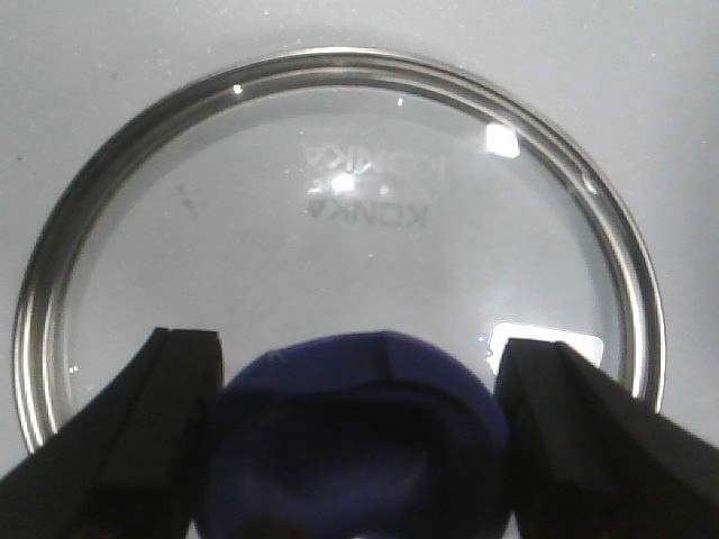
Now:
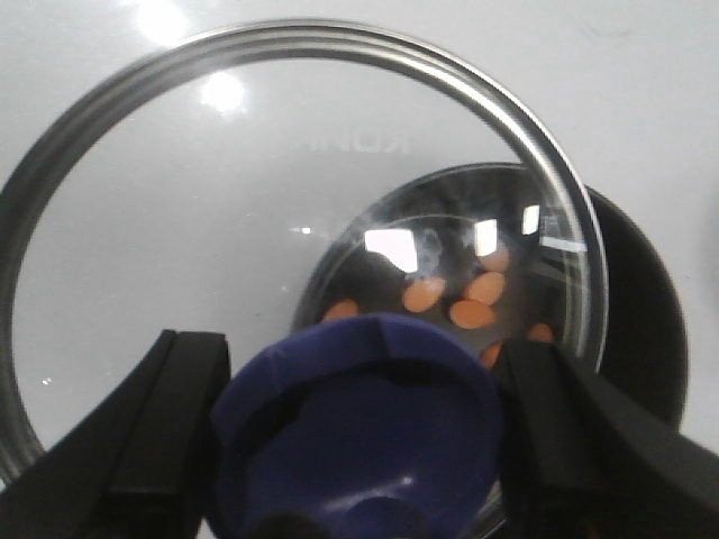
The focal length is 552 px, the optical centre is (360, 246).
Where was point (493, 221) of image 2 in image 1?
out of view
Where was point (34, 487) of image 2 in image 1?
on the gripper
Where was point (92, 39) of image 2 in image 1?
out of view
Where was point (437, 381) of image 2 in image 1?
moved
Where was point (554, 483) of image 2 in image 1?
on the gripper
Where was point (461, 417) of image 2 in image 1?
moved
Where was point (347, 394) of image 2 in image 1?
moved
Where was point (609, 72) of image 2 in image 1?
out of view
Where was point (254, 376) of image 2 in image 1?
on the gripper
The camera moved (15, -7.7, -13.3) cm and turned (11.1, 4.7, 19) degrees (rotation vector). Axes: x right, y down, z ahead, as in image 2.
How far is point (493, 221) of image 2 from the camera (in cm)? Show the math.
Match in image 1: out of view, so can't triangulate
Depth by eye: about 28.2 cm
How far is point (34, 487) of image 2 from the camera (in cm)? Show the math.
Match in image 1: it moves with the camera, so can't triangulate
Depth by eye: about 7.1 cm
